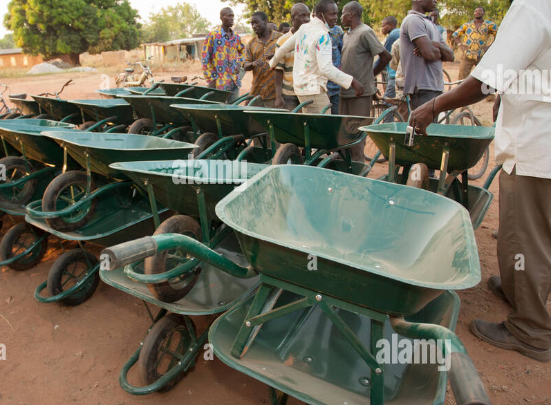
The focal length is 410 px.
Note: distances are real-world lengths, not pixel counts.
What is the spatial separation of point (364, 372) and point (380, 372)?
415 mm

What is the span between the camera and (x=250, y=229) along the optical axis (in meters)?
1.95

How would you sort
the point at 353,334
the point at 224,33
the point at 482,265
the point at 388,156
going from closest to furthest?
the point at 353,334, the point at 388,156, the point at 482,265, the point at 224,33

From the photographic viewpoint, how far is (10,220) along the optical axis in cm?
456

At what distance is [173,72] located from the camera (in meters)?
24.7

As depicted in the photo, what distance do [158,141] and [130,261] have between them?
86.1 inches

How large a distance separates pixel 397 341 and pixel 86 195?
8.00 ft

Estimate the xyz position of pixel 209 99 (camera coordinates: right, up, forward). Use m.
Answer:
(-0.98, 1.48, 5.85)

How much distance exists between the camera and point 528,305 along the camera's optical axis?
2777 millimetres

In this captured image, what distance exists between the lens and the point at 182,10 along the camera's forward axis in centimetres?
6894

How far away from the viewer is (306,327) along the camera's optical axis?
2240 mm

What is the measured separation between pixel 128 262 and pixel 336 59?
5.00 metres

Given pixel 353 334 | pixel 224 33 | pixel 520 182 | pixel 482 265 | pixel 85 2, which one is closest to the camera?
pixel 353 334

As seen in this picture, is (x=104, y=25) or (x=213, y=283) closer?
(x=213, y=283)

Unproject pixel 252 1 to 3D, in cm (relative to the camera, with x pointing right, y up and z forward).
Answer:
(-167, 1334, 2750)

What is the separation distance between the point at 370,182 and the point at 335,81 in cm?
245

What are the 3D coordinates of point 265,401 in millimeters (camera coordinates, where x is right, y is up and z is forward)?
(-71, -1175, 2446)

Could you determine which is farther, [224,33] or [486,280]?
[224,33]

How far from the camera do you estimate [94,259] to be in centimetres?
323

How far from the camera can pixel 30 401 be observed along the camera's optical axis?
7.46 ft

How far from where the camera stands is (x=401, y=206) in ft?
7.51

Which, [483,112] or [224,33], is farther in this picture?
[483,112]

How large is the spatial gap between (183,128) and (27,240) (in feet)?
7.30
